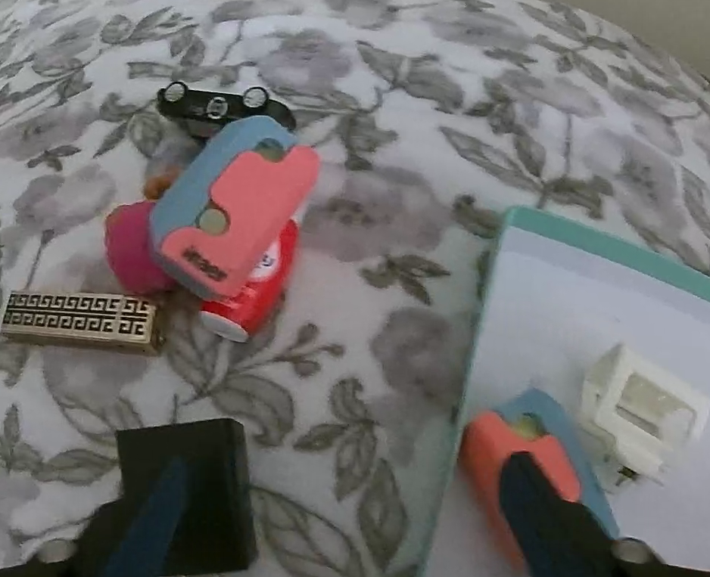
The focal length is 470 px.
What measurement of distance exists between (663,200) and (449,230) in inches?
5.55

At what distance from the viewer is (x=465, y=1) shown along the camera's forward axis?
306 millimetres

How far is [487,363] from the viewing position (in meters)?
0.178

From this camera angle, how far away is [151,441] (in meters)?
0.134

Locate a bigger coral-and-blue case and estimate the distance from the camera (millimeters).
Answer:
[236, 208], 158 millimeters

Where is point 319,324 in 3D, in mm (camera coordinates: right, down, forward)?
(-14, 15, 186)

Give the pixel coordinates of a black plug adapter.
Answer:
[197,497]

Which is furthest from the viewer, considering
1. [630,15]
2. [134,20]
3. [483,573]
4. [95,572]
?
[630,15]

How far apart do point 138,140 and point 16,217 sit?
82 mm

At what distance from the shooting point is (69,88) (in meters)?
0.254

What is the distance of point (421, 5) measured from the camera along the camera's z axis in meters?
0.298

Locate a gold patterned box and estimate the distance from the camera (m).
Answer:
[81, 323], 0.166 m

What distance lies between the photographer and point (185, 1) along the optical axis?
30.0 centimetres

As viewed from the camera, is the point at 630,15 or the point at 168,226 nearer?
the point at 168,226

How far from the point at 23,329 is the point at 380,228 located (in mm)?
165

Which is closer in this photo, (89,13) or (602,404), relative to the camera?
(602,404)

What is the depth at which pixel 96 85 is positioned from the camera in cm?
25.3

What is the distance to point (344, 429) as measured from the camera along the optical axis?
168 mm

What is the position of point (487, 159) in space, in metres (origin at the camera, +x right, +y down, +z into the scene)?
(0.069, -0.068, 0.228)

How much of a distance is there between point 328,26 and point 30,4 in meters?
0.343
